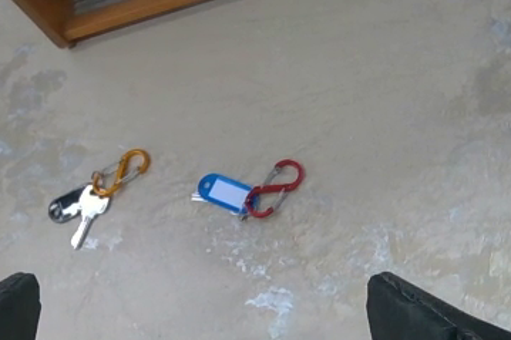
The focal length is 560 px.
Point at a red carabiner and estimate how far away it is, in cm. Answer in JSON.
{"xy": [283, 189], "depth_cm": 40.7}
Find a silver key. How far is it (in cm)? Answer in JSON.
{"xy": [93, 205], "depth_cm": 45.2}
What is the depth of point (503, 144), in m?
0.373
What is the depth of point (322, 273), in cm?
38.5
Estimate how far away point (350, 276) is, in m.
0.379
